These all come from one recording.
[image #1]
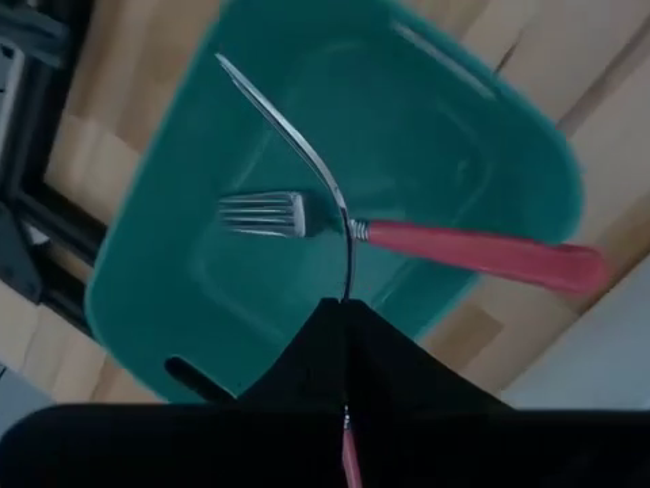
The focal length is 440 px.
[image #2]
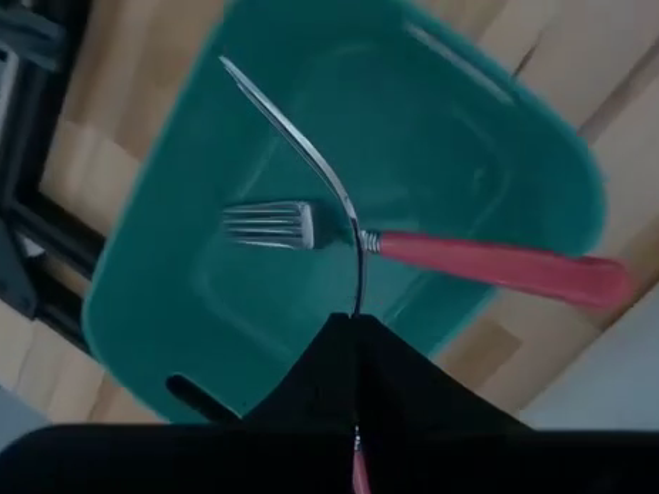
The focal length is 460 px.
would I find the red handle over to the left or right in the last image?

Right.

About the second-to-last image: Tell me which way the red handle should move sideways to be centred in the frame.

Left.

